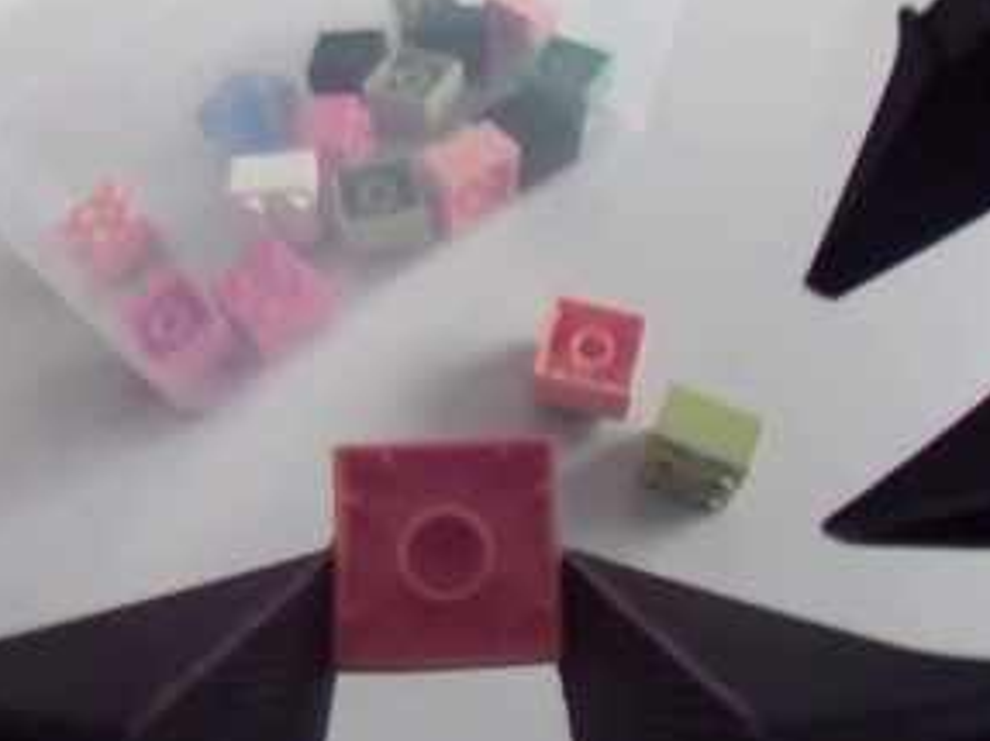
Operator: First claim: the red duplo brick at (446, 504) is nearer the camera than the lime-green studded brick at (705, 439). Second claim: the lime-green studded brick at (705, 439) is nearer the camera than the red duplo brick at (446, 504). Which is false, the second claim or the first claim?
Robot: the second claim
Operator: If the red duplo brick at (446, 504) and the lime-green studded brick at (705, 439) swapped places, on which side of the red duplo brick at (446, 504) would the lime-green studded brick at (705, 439) then be in the image, left or right?
Robot: left
Operator: Suppose a calibration error shifted a marker from the red duplo brick at (446, 504) to the lime-green studded brick at (705, 439). In which direction is the shift, right or left?
Robot: right
